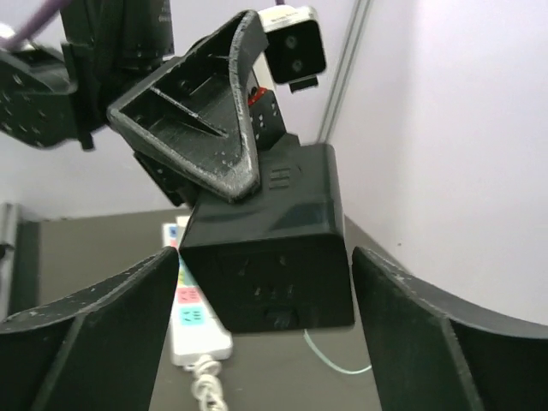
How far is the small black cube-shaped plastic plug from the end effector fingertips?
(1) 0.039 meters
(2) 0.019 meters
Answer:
1
